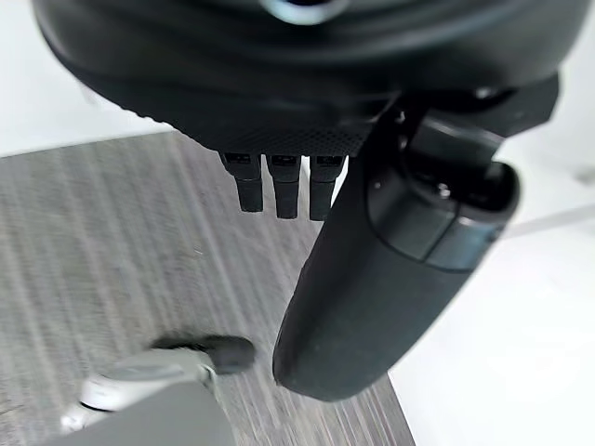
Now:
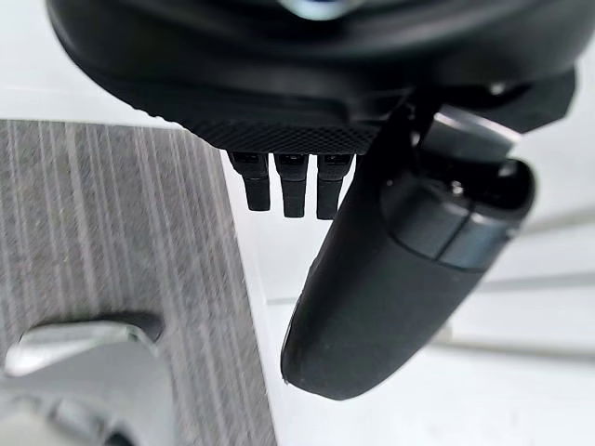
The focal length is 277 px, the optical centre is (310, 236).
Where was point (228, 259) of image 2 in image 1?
hidden
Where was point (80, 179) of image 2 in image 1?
[192, 182]
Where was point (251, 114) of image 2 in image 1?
on the gripper
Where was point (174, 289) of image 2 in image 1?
[285, 265]
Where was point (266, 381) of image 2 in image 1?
hidden
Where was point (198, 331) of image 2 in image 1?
hidden
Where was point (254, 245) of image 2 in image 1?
hidden
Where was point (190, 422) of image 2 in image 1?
hidden
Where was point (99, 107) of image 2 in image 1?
hidden
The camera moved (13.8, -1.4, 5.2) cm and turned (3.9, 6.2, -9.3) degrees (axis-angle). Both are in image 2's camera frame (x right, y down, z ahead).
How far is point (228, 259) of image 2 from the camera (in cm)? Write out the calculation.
Same point in image 1: hidden, so can't triangulate
Depth by eye ≈ 62.3 cm
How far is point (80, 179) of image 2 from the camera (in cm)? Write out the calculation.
Same point in image 1: (192, 182)
Lens distortion: small
With the camera's turn undone = (192, 182) rotated by (-3.9, -6.2, 9.3) degrees = (166, 178)
Disparity in x = 166 - 80 = 86 px
Pixels from centre = 166 - 310 = -144 px
Depth = (focal length · move right - pixels from centre · move ahead) / disparity = (277 · 13.8 - (-144) · 5.2) / 86 = (3822.6 - (-748.8)) / 86 = 4571.4 / 86 = 53.2 cm
